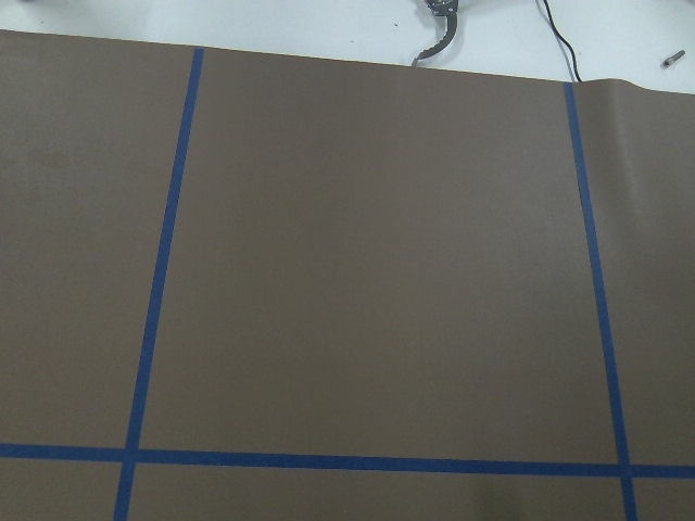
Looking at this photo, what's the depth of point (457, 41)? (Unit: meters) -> roughly 0.701 m
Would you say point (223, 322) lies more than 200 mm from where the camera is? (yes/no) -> yes
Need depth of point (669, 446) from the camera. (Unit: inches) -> roughly 16.9 in
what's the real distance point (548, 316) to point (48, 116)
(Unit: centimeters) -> roughly 50.8 cm
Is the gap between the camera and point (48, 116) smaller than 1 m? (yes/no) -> yes
